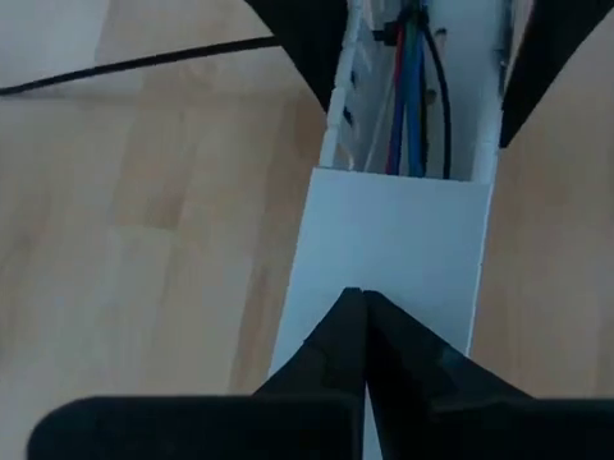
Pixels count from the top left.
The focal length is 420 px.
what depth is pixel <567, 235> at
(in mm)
143
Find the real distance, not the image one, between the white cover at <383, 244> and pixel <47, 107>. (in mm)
229
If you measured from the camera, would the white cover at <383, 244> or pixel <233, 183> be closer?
white cover at <383, 244>
